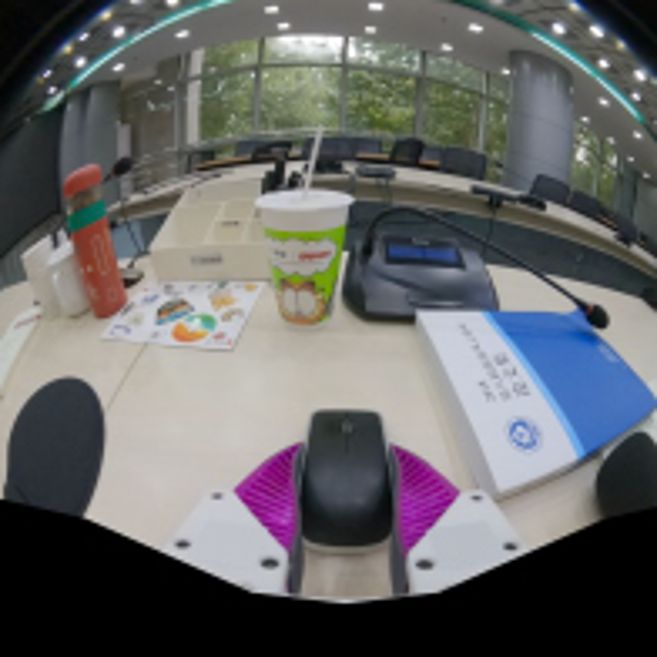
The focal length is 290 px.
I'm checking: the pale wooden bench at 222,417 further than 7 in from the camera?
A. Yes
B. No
A
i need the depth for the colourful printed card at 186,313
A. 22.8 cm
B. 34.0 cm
B
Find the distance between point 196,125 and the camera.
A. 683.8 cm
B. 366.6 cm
B
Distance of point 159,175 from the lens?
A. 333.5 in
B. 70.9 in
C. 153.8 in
C
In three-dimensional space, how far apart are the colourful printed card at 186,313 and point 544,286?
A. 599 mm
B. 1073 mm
A
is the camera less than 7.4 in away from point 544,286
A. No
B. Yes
A
